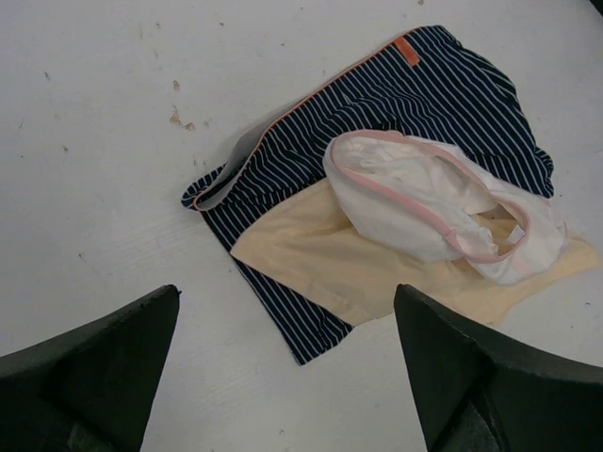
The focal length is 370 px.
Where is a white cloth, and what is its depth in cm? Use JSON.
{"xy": [409, 192], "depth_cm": 28.1}
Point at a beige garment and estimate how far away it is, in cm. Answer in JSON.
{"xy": [304, 244], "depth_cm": 32.4}
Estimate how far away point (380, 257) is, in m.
0.32
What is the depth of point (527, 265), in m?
0.32
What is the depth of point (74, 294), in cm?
30.0
